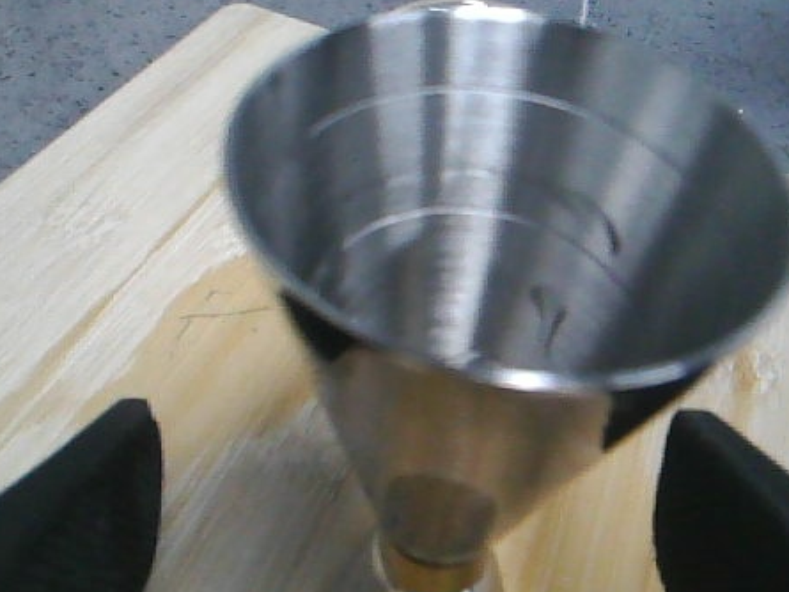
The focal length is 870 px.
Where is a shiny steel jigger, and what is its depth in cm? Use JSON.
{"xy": [516, 225], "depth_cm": 11.5}
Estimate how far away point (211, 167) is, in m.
0.241
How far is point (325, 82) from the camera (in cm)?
9.9
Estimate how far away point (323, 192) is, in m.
0.104
